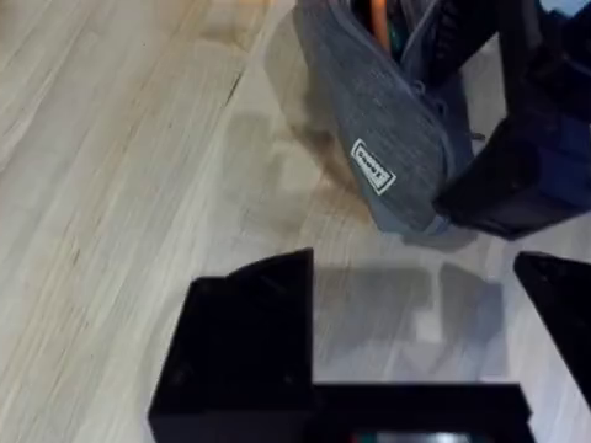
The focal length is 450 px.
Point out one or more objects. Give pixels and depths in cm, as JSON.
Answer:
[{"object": "pouch", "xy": [385, 117], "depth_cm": 28.0}]

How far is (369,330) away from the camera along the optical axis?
0.318 m

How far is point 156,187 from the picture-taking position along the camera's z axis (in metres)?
0.346

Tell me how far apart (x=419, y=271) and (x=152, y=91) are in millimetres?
251

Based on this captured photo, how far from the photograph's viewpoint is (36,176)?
351mm

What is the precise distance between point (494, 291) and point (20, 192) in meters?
0.362

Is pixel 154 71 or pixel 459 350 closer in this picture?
pixel 459 350

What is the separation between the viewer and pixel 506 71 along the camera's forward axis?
0.637ft

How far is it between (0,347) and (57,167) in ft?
0.444

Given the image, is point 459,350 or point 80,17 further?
point 80,17

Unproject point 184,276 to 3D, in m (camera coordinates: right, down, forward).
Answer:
(-0.081, 0.040, 0.330)

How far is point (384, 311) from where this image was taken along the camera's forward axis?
320 millimetres

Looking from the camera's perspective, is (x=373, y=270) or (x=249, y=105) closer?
(x=373, y=270)

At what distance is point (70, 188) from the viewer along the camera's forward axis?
13.71 inches

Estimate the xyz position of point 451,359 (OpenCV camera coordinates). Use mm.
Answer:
(110, 98, 311)

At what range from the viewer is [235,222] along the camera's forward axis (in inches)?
13.31

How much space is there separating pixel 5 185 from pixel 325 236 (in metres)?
0.246

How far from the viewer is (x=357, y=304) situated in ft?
1.056
